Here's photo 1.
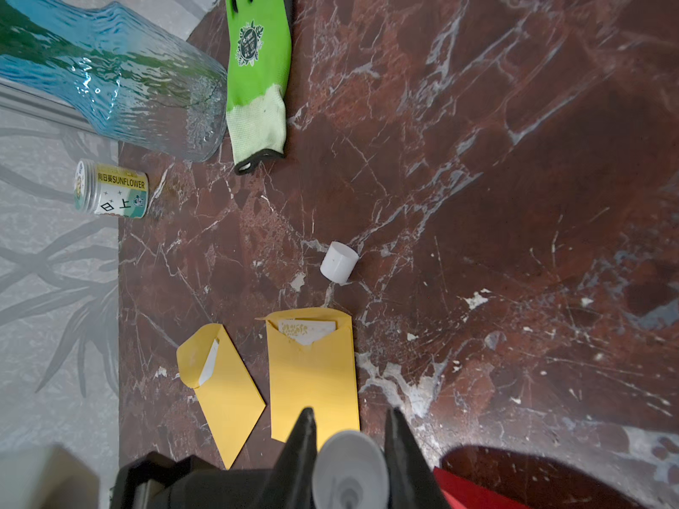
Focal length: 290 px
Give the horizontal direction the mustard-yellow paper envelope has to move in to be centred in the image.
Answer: right
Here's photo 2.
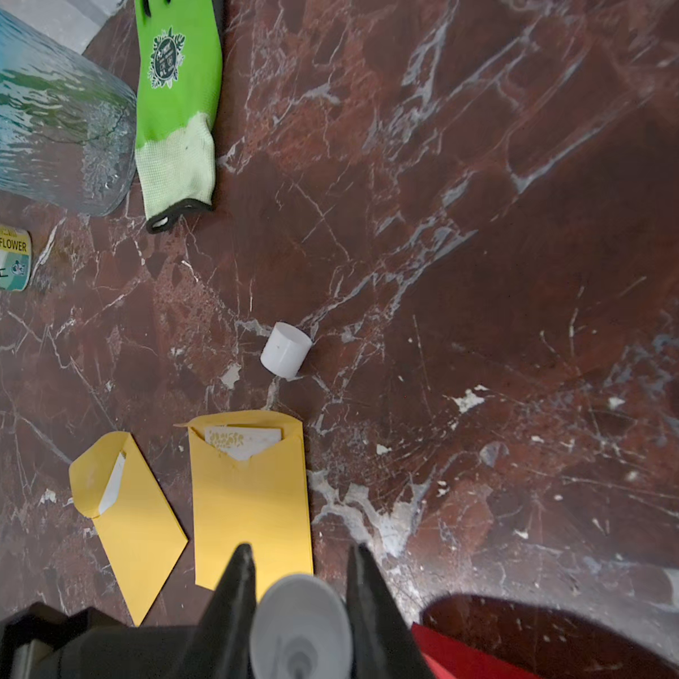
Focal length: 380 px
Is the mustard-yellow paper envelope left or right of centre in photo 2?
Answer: left
